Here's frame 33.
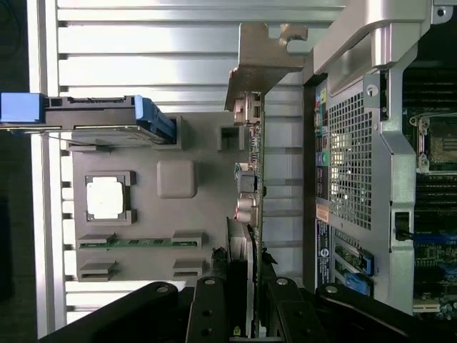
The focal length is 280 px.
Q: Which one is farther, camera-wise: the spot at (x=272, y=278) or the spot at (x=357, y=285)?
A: The spot at (x=357, y=285).
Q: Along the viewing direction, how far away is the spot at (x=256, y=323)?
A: 0.123 m.
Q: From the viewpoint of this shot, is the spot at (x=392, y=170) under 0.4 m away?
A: Yes.
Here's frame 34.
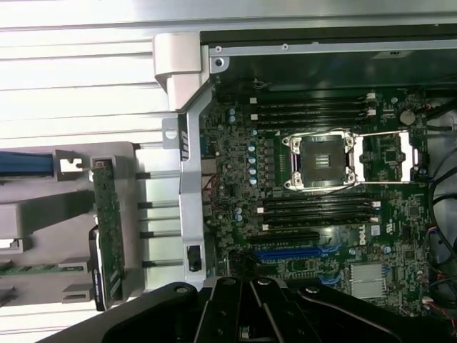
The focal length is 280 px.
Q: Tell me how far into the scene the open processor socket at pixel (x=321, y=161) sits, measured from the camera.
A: 0.361 m.
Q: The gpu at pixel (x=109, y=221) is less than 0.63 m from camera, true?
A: Yes.
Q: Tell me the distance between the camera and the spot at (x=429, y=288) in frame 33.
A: 0.345 m.
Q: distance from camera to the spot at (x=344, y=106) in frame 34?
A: 0.358 m.
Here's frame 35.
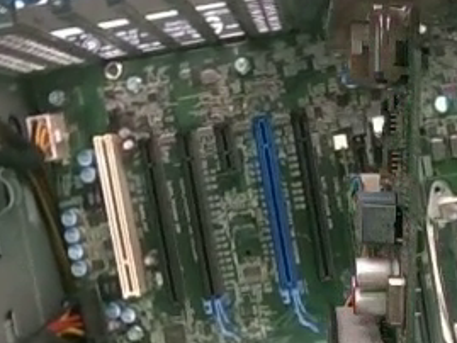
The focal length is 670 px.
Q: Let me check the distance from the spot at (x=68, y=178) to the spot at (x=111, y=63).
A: 0.066 m.
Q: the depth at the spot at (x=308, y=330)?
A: 0.357 m.
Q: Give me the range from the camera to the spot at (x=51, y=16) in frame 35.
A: 0.267 m.
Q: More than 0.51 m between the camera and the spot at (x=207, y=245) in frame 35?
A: No.
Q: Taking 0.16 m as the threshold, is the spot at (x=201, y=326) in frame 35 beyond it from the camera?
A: Yes.
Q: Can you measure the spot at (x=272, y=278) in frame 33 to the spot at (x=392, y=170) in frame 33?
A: 0.129 m.
